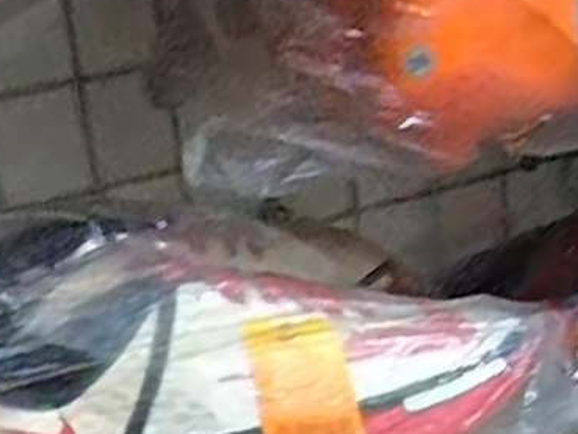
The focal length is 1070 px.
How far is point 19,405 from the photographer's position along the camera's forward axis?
1.098 feet

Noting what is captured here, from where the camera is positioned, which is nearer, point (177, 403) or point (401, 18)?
point (177, 403)

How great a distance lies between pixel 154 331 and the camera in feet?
1.170

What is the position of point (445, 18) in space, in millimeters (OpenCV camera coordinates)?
(57, -72, 410)

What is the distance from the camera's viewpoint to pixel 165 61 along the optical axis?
0.460m

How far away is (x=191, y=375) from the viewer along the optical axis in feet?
1.189

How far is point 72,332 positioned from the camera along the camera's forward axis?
33.3 centimetres

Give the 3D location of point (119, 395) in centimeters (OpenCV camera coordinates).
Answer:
(-5.6, 5.8, 34.6)

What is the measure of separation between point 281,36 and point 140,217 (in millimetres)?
89

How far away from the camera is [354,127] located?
1.382 ft

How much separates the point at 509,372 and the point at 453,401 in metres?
0.032

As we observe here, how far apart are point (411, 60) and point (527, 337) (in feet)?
0.401

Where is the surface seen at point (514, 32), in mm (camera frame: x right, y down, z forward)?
(83, -68, 414)

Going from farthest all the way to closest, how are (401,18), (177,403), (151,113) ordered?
(151,113), (401,18), (177,403)

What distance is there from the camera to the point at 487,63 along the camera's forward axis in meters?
0.422

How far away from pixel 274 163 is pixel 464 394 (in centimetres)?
11.8

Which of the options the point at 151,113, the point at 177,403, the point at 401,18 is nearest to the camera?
the point at 177,403

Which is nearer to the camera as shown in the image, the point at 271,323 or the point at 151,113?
the point at 271,323

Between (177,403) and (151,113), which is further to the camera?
(151,113)

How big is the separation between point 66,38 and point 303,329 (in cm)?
19.4

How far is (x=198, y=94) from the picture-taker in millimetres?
452

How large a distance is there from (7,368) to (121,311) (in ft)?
0.145

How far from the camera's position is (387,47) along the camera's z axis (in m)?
0.413
